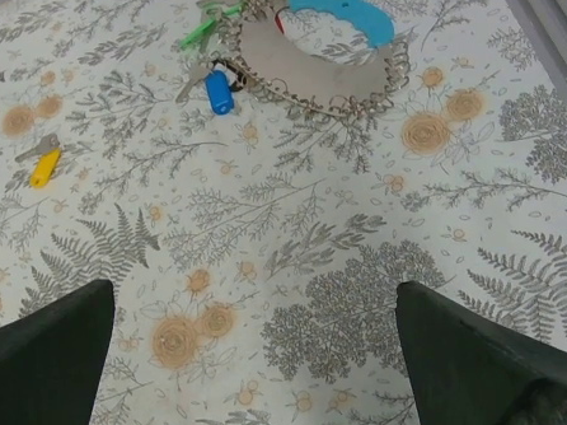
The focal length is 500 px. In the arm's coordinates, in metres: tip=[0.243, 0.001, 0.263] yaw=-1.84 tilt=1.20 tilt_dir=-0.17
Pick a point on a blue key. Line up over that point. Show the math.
Blue key: pixel (219, 92)
Where the gripper would land: (341, 355)
Gap right in the image ≈ -0.103 m
Gap up in the image ≈ 0.249 m
Image right, in the arm's axes = (cos(yaw), sin(yaw)) = (cos(-1.84), sin(-1.84)) = (-0.266, -0.964)
Image up, in the arm's axes = (-sin(yaw), cos(yaw)) = (0.964, -0.266)
Move = gap right × image right + gap up × image up = -0.103 × (-0.266, -0.964) + 0.249 × (0.964, -0.266) = (0.267, 0.033) m
Target = tip + move = (0.243, 0.001) + (0.267, 0.033) = (0.510, 0.034) m
Length of the move = √(0.267² + 0.033²) = 0.269 m
Already lined up (within 0.02 m)? 0.269 ≥ 0.02, so no
